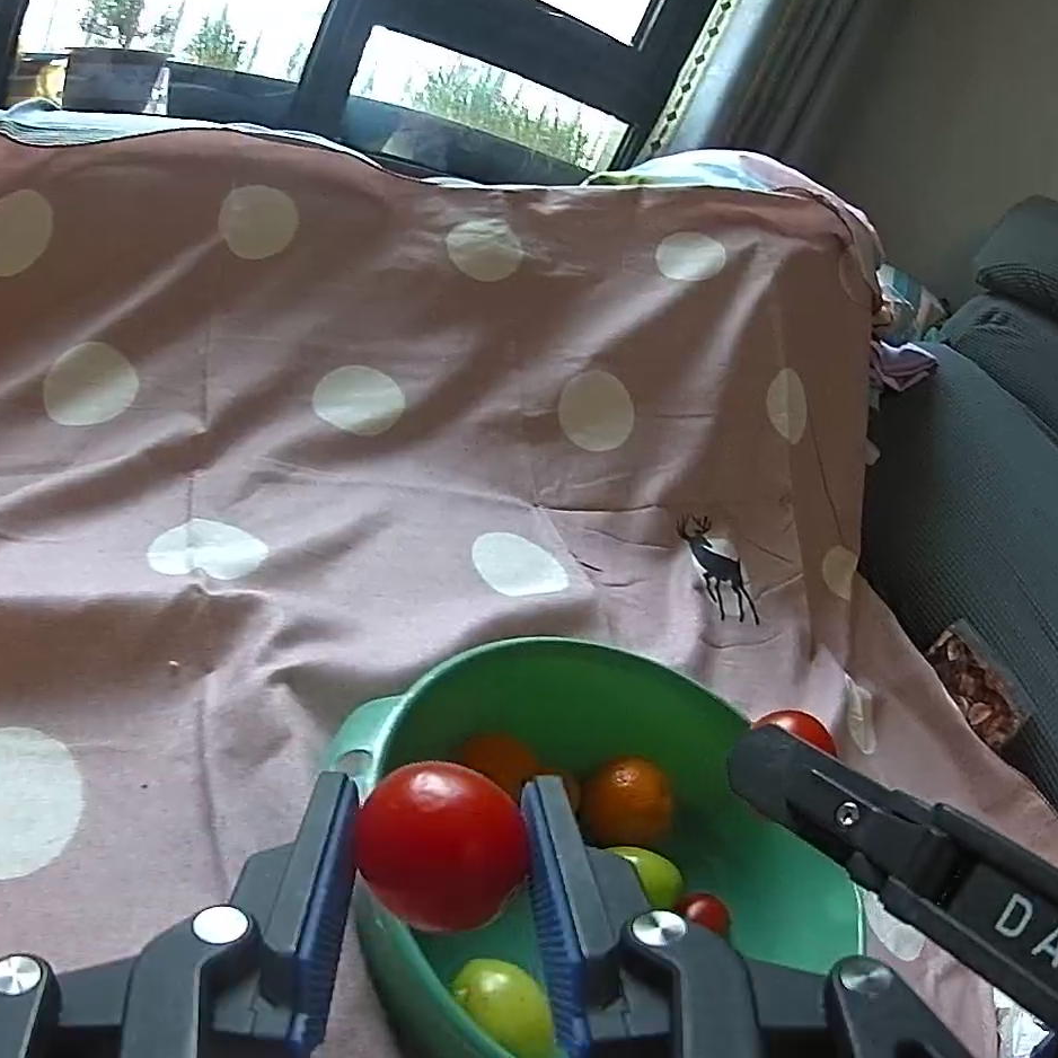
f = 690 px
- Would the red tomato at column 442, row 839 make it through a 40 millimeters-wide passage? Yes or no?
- Yes.
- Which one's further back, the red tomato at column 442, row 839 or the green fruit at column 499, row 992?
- The green fruit.
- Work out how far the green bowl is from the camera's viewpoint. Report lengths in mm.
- 304 millimeters.
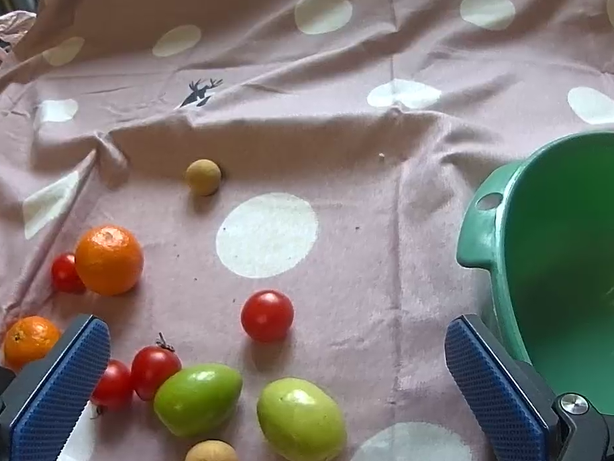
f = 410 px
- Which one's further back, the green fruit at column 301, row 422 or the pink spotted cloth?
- The pink spotted cloth.
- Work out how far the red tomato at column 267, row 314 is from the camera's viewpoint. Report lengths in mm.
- 206 millimeters.
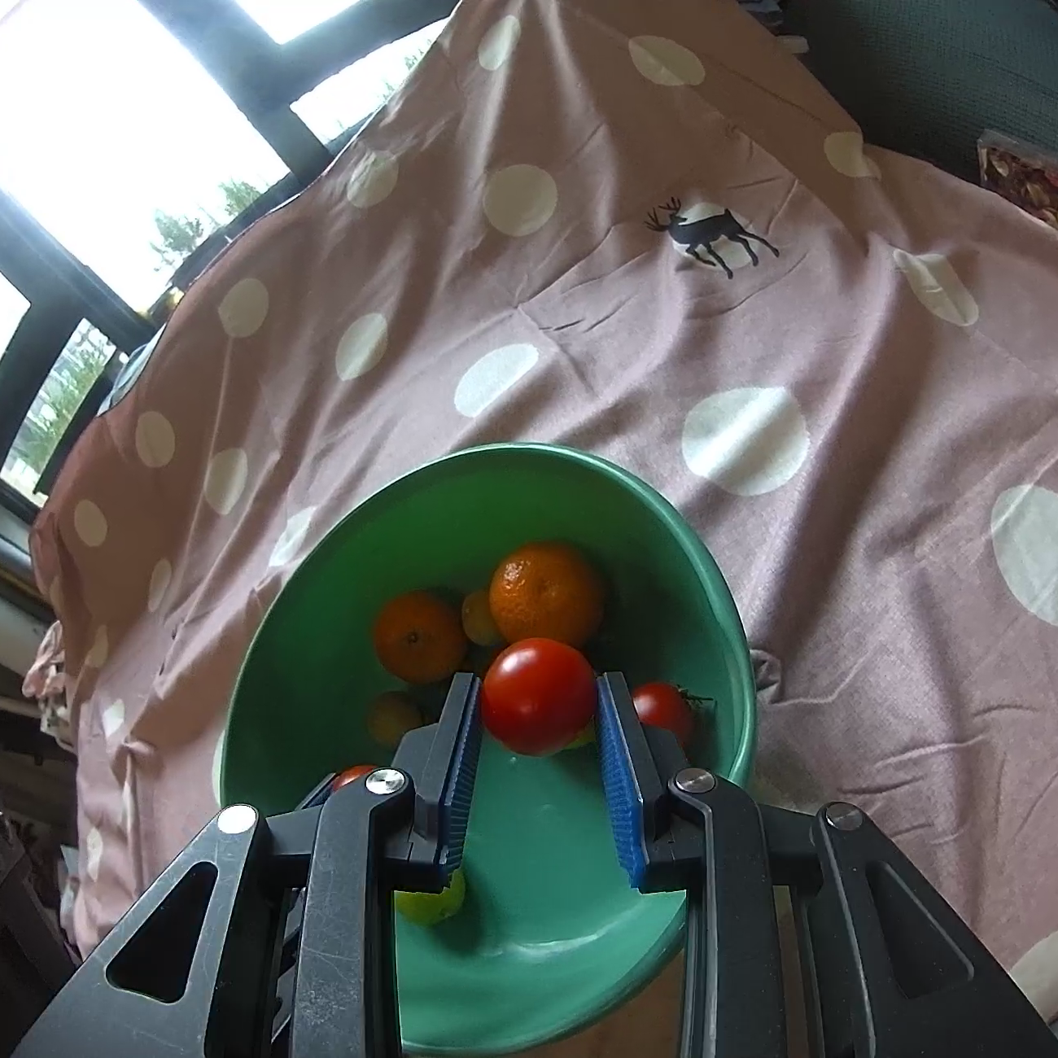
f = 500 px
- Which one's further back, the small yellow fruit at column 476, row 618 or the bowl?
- The small yellow fruit.
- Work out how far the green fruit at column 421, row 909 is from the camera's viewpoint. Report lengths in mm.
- 152 millimeters.
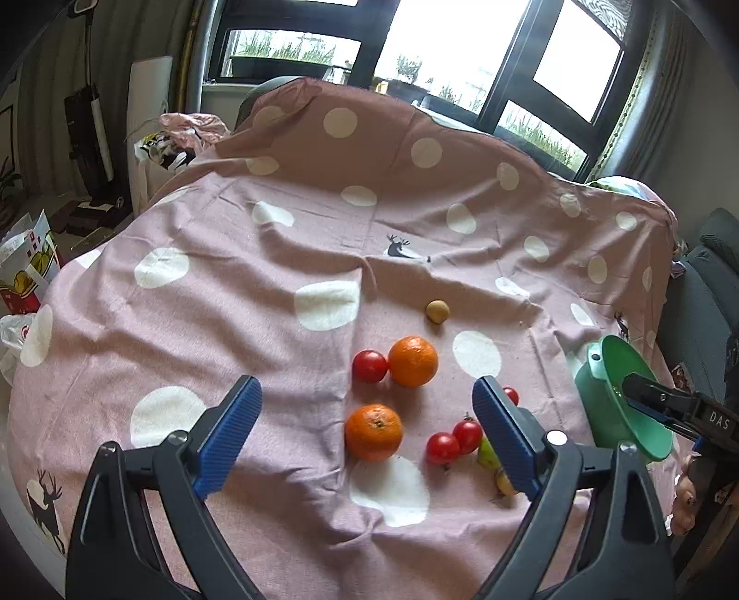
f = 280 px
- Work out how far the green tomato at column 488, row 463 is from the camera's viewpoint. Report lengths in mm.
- 197 millimeters.
